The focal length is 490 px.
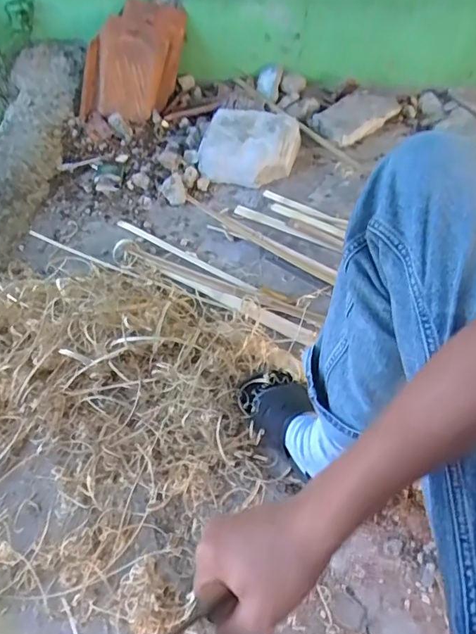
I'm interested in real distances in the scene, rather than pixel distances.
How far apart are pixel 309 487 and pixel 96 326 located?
600 mm

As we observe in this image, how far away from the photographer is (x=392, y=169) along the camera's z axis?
450 millimetres

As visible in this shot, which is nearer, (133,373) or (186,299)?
(133,373)

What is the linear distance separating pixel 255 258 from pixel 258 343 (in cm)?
27.8

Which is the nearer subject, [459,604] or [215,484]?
[459,604]

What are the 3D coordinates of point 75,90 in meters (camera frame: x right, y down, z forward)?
(-0.508, -0.710, 1.514)

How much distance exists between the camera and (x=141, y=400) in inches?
34.14

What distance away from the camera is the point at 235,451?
2.634 ft

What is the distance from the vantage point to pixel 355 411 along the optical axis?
60.8 centimetres

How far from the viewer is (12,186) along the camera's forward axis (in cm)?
125.1

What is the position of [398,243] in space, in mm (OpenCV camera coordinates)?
(147, -67, 441)

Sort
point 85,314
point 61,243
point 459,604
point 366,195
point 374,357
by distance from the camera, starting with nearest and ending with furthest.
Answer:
point 459,604, point 366,195, point 374,357, point 85,314, point 61,243

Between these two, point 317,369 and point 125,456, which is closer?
point 317,369

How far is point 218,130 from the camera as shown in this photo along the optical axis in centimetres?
130.0

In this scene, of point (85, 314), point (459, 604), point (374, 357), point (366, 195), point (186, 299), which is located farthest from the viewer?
point (186, 299)

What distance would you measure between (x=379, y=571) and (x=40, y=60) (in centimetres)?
168.3

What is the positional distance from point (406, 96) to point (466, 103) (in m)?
0.166

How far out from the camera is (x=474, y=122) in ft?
4.449

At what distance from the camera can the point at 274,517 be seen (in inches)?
14.30

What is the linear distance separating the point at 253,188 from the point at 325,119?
31.9 cm

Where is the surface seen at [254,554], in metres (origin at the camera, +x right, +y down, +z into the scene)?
(0.011, 0.164, 0.339)

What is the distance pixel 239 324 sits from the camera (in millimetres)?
930

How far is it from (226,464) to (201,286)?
40.0 centimetres
